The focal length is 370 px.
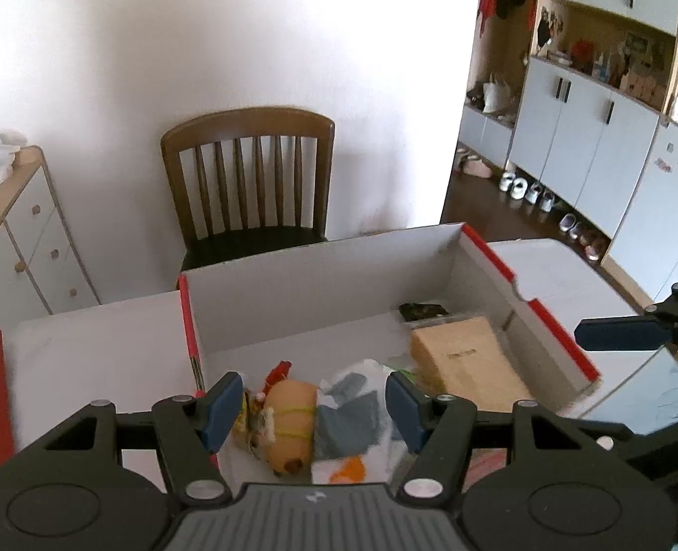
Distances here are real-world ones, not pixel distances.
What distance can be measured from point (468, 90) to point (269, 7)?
238.6 cm

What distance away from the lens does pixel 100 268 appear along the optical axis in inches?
39.35

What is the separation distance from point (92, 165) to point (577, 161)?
7.718ft

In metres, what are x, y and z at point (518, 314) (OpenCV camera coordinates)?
(0.161, 0.033, 0.304)

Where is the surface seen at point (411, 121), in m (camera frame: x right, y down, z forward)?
(0.234, -0.486, 1.091)

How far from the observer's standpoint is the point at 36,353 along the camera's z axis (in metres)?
0.317

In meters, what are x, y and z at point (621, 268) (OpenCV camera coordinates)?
(1.623, -0.057, 1.682)

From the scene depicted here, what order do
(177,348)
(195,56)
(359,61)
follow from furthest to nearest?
(359,61) → (195,56) → (177,348)

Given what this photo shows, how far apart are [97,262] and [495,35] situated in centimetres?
295.5

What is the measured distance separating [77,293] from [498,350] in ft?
3.427

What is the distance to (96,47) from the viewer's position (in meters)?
0.622

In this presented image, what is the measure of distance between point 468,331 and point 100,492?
11.67 inches

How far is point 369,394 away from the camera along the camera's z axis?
250mm

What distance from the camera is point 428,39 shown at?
0.917 m

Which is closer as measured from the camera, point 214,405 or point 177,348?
point 214,405

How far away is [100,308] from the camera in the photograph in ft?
1.249

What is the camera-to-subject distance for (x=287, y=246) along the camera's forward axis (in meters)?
1.032

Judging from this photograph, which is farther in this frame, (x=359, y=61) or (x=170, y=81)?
(x=359, y=61)

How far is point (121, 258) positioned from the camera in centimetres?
101.4

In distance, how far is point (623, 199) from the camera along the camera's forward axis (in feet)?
5.181

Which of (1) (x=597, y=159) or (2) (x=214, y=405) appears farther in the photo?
(1) (x=597, y=159)

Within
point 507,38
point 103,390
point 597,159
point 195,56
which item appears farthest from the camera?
point 507,38

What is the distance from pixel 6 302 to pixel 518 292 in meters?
0.792
